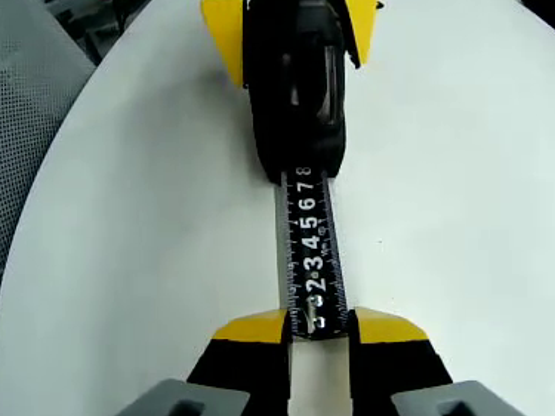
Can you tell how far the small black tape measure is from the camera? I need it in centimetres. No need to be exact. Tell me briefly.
12 centimetres, roughly.

